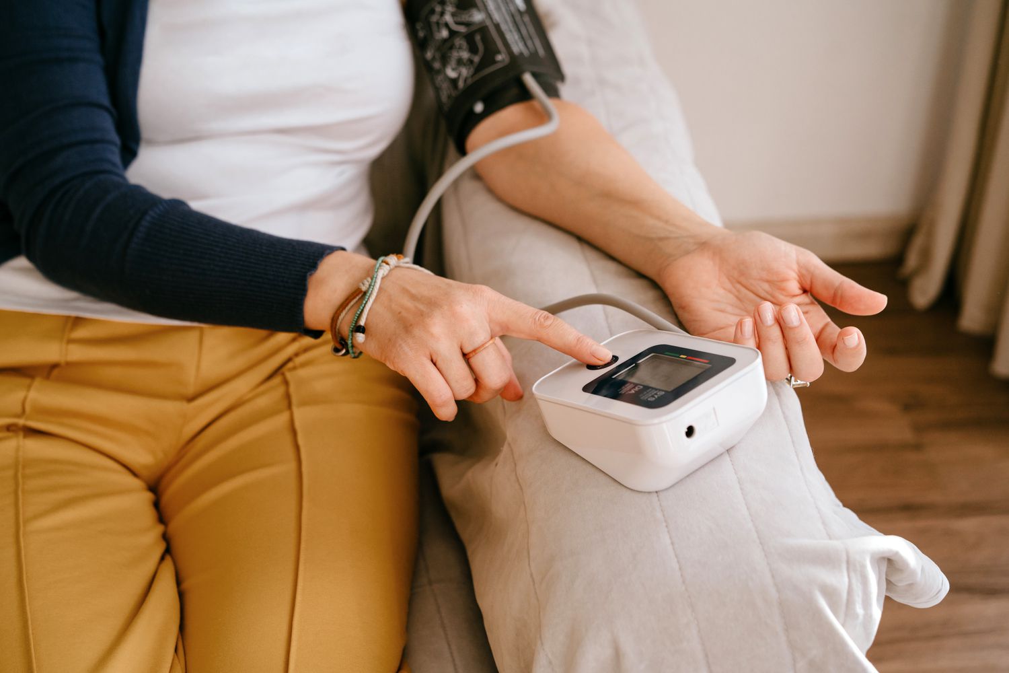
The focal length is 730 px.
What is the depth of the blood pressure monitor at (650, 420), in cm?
50.9
